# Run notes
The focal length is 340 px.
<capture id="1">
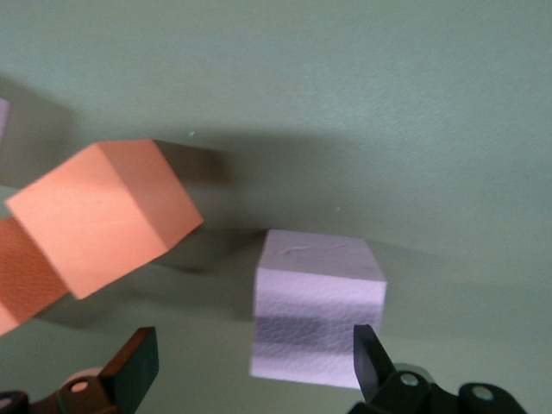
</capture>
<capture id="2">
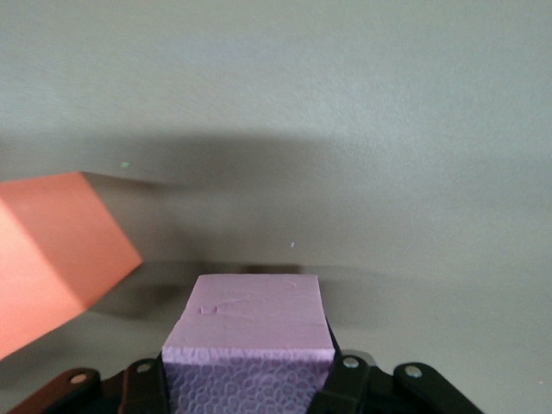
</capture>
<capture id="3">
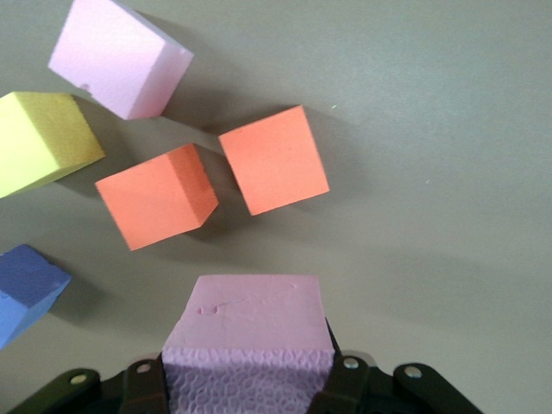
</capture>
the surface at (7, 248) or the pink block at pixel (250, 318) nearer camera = the pink block at pixel (250, 318)
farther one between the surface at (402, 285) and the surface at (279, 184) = the surface at (402, 285)
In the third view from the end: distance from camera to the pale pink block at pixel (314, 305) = 159mm
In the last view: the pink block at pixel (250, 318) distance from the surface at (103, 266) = 265mm
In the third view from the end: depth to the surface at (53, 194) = 165mm
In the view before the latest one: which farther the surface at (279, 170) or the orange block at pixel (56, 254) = the surface at (279, 170)
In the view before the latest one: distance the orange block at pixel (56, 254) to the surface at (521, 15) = 247mm
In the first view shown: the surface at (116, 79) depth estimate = 205mm
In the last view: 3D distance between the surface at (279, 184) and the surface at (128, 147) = 151mm
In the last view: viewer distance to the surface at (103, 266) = 335mm
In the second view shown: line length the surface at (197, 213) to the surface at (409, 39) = 144mm
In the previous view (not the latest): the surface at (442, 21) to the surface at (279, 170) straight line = 111mm
